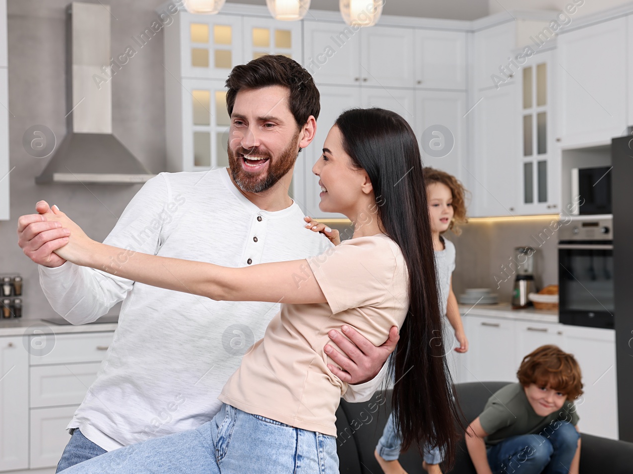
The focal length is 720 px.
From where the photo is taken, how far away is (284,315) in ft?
4.08

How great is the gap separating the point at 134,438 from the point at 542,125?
388cm

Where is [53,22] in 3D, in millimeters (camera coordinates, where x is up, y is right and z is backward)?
(1393, -1705, -4741)

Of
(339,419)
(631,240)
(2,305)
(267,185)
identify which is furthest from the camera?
(2,305)

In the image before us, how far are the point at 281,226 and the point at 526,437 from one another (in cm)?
151

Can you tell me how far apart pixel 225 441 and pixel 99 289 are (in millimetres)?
413

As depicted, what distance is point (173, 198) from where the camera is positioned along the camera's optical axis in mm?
1518

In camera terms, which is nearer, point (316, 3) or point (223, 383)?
point (223, 383)

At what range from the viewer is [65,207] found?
4740 millimetres

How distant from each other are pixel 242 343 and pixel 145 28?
13.0ft

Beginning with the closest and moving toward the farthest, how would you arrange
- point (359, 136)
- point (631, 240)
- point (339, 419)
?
point (359, 136)
point (339, 419)
point (631, 240)

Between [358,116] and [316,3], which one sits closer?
[358,116]

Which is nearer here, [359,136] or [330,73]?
[359,136]

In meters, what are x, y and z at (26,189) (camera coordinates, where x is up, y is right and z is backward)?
(0.30, -1.84, -4.65)

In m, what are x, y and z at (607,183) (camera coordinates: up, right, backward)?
(0.31, 1.67, -4.10)

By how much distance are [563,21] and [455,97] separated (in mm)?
999

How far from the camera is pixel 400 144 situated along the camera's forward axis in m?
1.31

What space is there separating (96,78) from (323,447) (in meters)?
4.00

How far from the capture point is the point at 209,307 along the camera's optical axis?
4.88 ft

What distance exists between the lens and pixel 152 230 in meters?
1.49

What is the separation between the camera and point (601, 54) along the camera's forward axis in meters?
4.13

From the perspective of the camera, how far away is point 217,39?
4.70 m

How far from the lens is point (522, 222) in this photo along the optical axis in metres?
5.27
